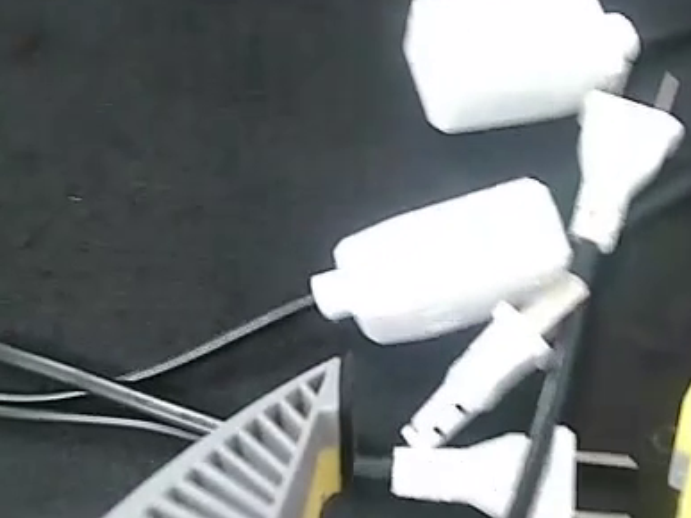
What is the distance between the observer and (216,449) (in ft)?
0.34

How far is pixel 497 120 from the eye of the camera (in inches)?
7.99

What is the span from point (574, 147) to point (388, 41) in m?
0.06

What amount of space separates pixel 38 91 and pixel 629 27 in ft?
0.52

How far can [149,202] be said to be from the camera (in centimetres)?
21.5

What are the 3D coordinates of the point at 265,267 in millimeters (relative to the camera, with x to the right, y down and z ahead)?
(-20, 2, 206)

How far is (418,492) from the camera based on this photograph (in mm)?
177

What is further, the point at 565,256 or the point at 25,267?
the point at 25,267

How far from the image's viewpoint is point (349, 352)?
0.649ft

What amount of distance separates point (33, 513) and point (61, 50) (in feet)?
0.40

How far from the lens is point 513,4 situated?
0.20 metres

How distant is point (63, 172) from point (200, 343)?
0.06 meters

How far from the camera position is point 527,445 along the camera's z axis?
17.5 centimetres

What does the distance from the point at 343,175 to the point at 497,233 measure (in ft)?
0.17

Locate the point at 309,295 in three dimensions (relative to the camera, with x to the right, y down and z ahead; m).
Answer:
(-0.009, 0.009, 0.202)

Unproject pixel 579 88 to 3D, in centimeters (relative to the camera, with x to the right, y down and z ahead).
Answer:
(5.9, -4.3, 20.2)

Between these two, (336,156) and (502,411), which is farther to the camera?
(336,156)

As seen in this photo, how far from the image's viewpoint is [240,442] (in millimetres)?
108

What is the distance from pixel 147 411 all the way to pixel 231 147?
0.235 ft

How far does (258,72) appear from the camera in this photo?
0.23 meters

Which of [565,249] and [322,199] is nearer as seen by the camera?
[565,249]
